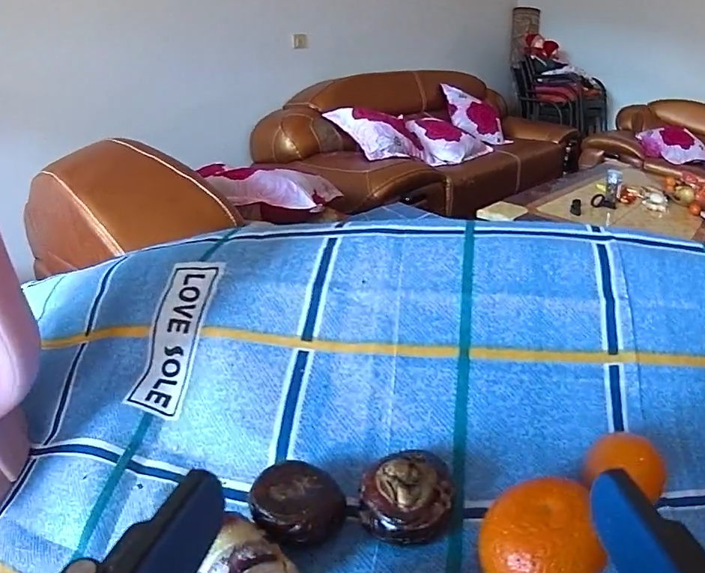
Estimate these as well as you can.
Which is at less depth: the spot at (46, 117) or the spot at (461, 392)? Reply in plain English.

Looking at the spot at (46, 117) and the spot at (461, 392), what sits nearer the lens is the spot at (461, 392).

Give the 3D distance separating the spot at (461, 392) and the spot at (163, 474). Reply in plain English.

The distance separating the spot at (461, 392) and the spot at (163, 474) is roughly 0.145 m.

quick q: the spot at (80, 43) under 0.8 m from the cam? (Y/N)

N

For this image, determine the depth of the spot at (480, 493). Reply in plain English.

The spot at (480, 493) has a depth from the camera of 0.169 m.

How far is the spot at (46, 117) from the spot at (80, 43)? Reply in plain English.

The real-world distance between the spot at (46, 117) and the spot at (80, 43) is approximately 0.356 m.

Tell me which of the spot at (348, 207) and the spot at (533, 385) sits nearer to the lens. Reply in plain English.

Of the spot at (348, 207) and the spot at (533, 385), the one in front from the camera's view is the spot at (533, 385).

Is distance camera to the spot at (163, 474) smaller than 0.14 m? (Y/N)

N

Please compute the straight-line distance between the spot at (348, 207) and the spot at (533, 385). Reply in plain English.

The straight-line distance between the spot at (348, 207) and the spot at (533, 385) is 1.608 m.

